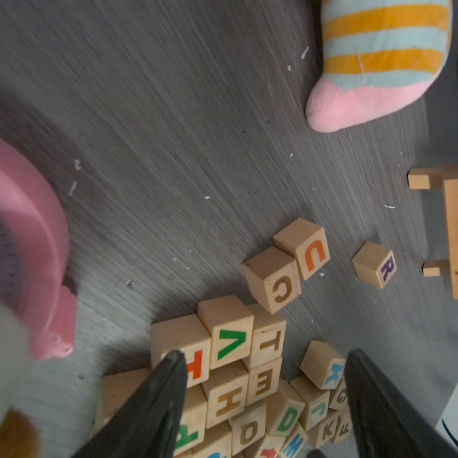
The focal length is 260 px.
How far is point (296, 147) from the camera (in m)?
0.195
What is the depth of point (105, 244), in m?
0.137
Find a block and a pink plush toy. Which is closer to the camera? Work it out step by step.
Block: at (301, 239), depth: about 18.5 cm
Pink plush toy: at (385, 39), depth: about 13.4 cm
Compare the depths: 13.4 < 18.5
Closer to the camera: pink plush toy
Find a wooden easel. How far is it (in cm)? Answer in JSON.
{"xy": [446, 178], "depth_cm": 25.5}
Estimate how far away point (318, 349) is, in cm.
25.0
